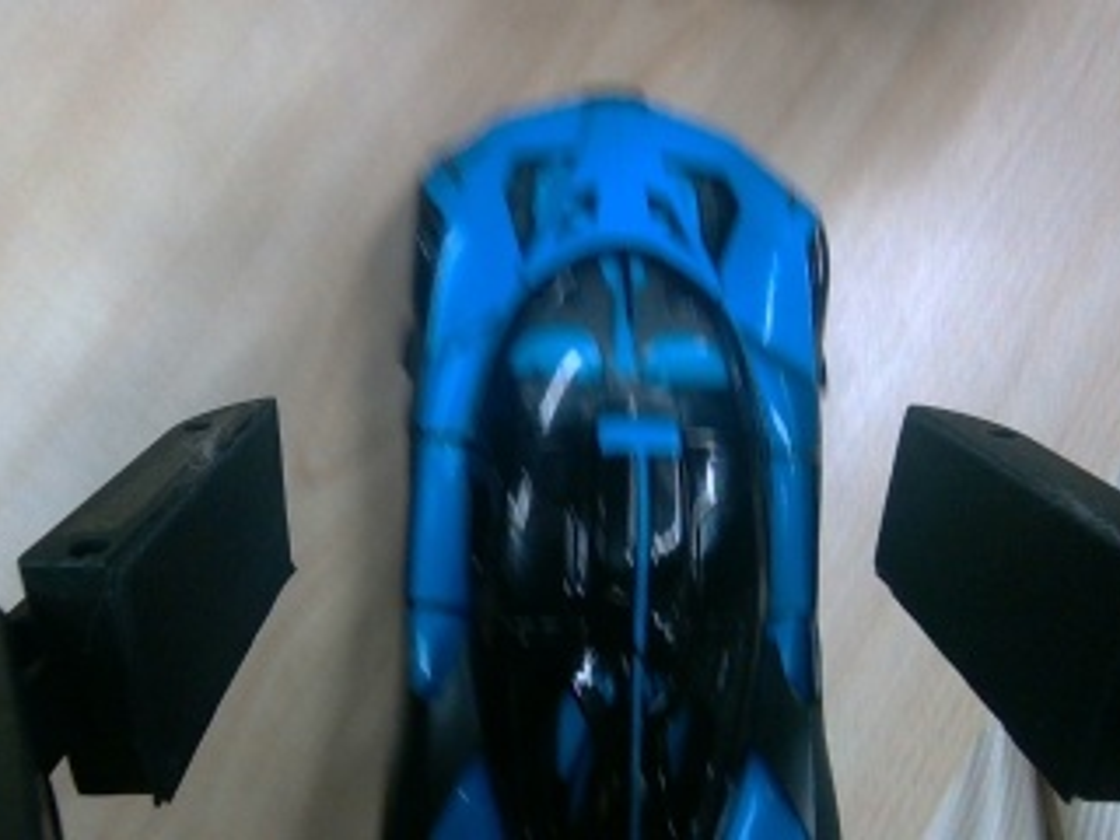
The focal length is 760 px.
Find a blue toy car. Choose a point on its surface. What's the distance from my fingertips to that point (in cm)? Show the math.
Where the fingertips would meet: pixel (579, 471), depth ≈ 11.4 cm
Blue toy car: pixel (614, 708), depth ≈ 10.5 cm
Forward = object depth - fingertip depth = 10.5 - 11.4 = -0.9 cm
Right of the fingertips ≈ 0.4 cm
Down from the fingertips ≈ 3.2 cm
Total distance = √(forward² + right² + down²) = √((-0.9)² + 0.4² + 3.2²) = 3.3 cm
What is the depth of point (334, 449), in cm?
13.6
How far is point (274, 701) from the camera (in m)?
0.130
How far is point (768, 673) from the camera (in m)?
0.107
